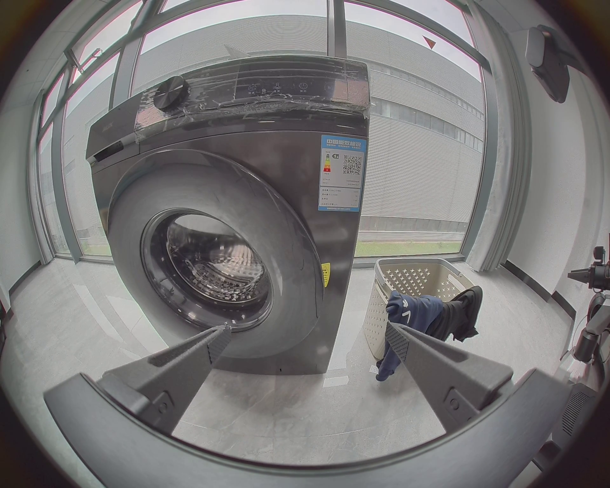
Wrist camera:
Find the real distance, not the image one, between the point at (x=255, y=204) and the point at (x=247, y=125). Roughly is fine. around 111 mm
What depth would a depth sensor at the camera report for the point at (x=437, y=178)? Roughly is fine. around 1002 mm
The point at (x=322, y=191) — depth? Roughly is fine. around 235 mm
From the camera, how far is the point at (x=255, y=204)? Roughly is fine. around 205 mm
